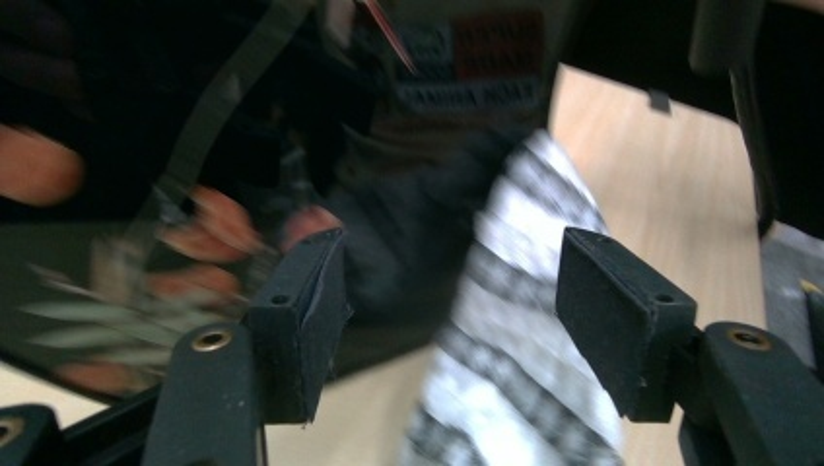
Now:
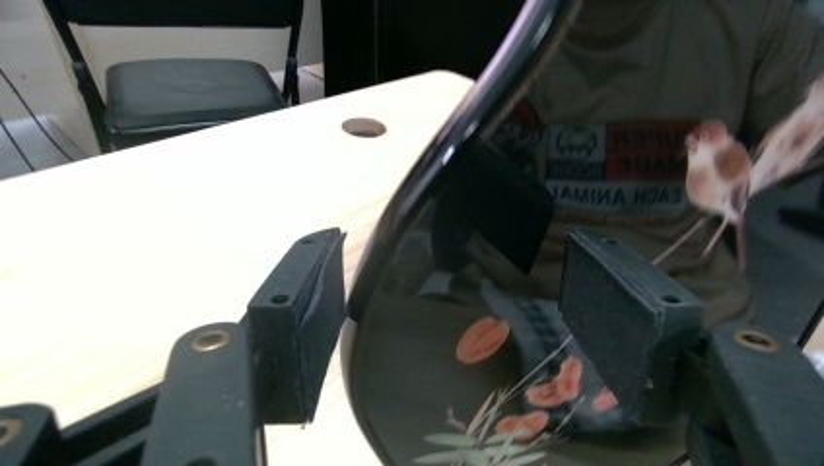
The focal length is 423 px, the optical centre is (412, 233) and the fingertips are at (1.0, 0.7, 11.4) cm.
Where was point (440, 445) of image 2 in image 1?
[63, 319]
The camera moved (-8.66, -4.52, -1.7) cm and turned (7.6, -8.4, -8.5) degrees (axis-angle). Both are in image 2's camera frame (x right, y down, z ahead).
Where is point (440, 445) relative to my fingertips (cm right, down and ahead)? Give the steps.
In image 1: (63, 319)
Lens distortion: small
With the camera's turn undone = (63, 319) rotated by (-7.6, 8.4, 8.5) degrees = (137, 322)
Shift in x = 137 - 440 = -303 px
Pixels from centre = 137 - 412 = -275 px
Depth = (focal length * move right - pixels from centre * move ahead) / shift = (423 * (-8.66) - (-275) * (-1.7)) / (-303) = (-3663.18 - 467.5) / (-303) = -4130.68 / (-303) = 13.6 cm
Right of the camera = (x - centre x) * depth / focal length = (440 - 412) * 13.6 / 423 = 0.9 cm
Down from the camera = (y - centre y) * depth / focal length = (445 - 233) * 13.6 / 423 = 6.8 cm
From the fingertips = (right, down, depth) - fingertips = (0.9, 6.8, 13.6) - (1.0, 0.7, 11.4) = (-0.1, 6.1, 2.2) cm
Between the fingers? no
